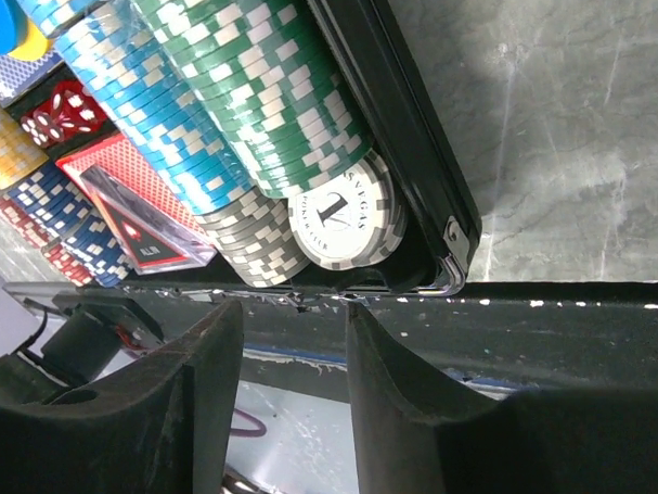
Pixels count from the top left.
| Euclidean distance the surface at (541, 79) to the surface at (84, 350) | 0.469 m. |
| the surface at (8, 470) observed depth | 0.037 m. |
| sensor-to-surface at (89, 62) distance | 0.134 m. |
